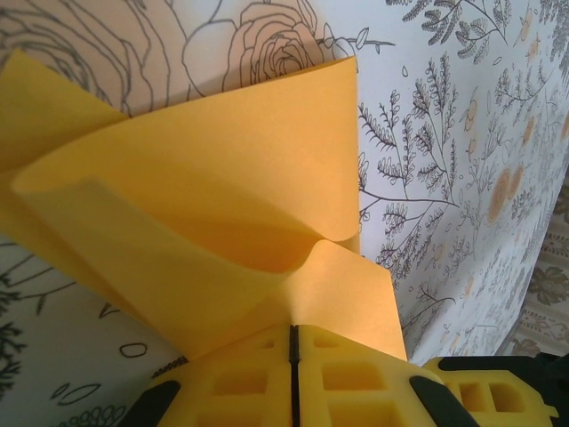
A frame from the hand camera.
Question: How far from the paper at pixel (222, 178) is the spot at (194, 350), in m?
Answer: 0.036 meters

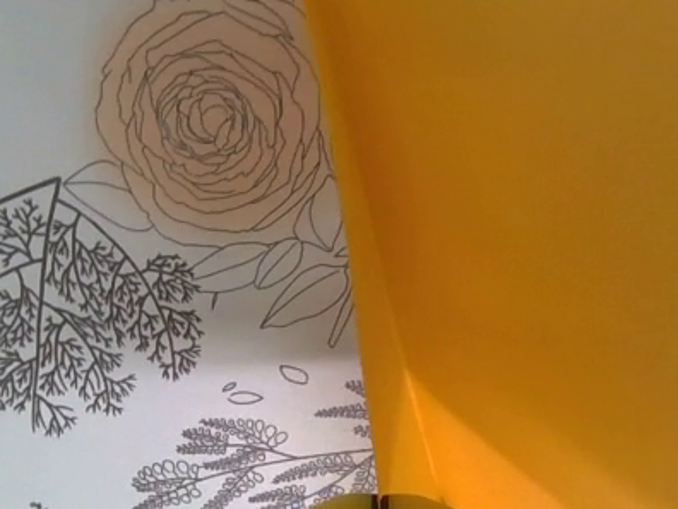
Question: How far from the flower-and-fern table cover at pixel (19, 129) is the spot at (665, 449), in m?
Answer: 0.126 meters

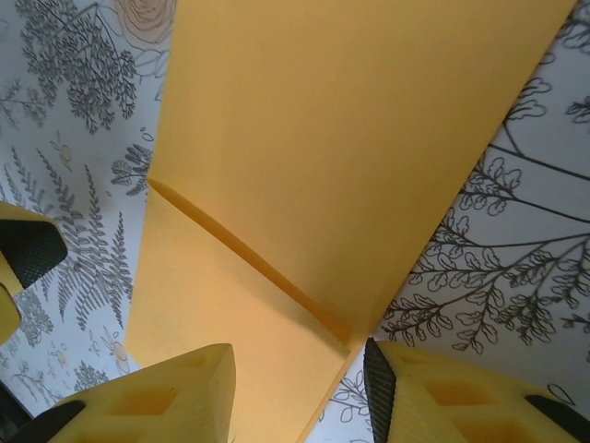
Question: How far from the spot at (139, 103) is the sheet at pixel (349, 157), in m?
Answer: 0.083 meters

